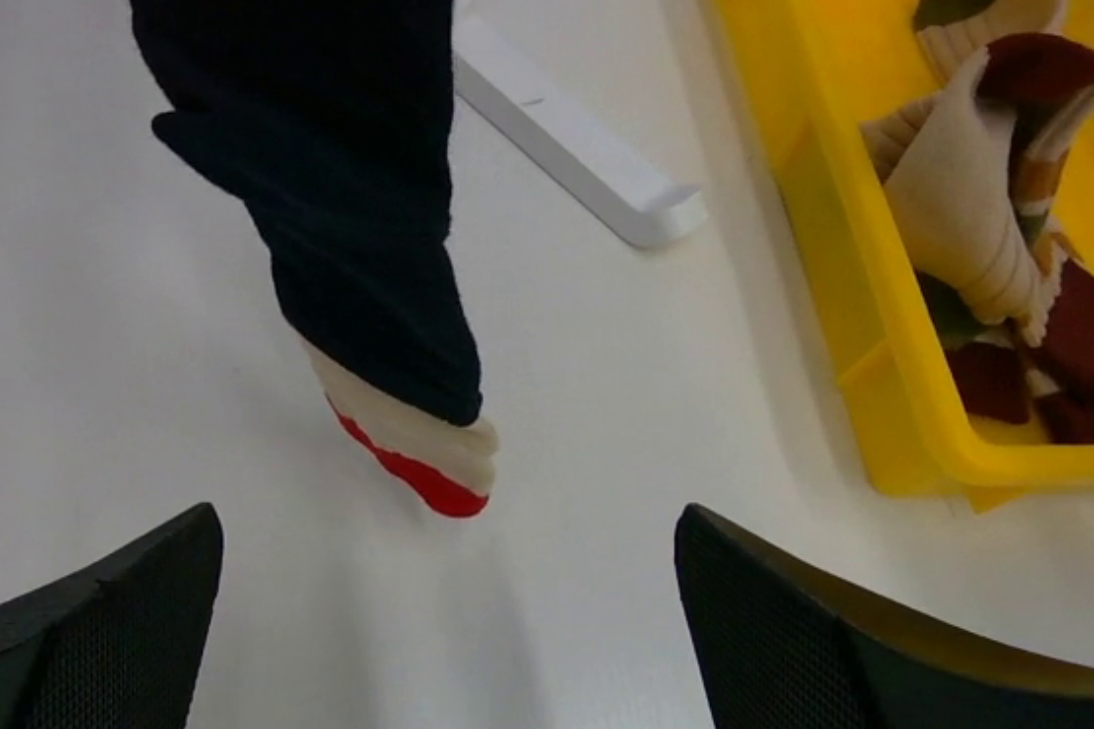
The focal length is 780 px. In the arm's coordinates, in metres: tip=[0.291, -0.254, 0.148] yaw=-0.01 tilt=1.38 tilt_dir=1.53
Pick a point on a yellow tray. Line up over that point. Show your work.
Yellow tray: at (828, 56)
Where the gripper would land: (385, 672)
Error right in the image ~ 0.178 m
Error up in the image ~ 0.259 m
Image right, in the arm's axes = (cos(yaw), sin(yaw)) = (cos(-0.01), sin(-0.01)) = (1.000, -0.010)
Image up, in the arm's axes = (-sin(yaw), cos(yaw)) = (0.010, 1.000)
Move = error right * image right + error up * image up = 0.178 * (1.000, -0.010) + 0.259 * (0.010, 1.000) = (0.181, 0.257) m
Target = tip + move = (0.291, -0.254) + (0.181, 0.257) = (0.472, 0.003) m
Length of the move = sqrt(0.181**2 + 0.257**2) = 0.314 m
Lined up to begin with (within 0.02 m)? 0.314 >= 0.02, so no
